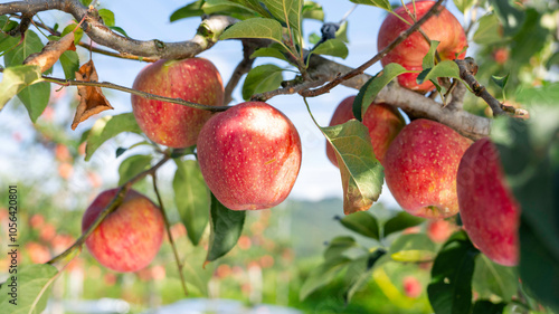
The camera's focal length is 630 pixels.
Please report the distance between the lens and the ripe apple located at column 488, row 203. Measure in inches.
17.1 in
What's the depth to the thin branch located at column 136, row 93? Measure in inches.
19.3 in
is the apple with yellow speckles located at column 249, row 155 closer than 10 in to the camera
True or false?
False
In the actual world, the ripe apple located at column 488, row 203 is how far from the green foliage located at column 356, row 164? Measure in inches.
4.6 in
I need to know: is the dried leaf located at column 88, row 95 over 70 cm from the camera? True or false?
False
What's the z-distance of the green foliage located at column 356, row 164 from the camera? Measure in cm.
51.7 cm
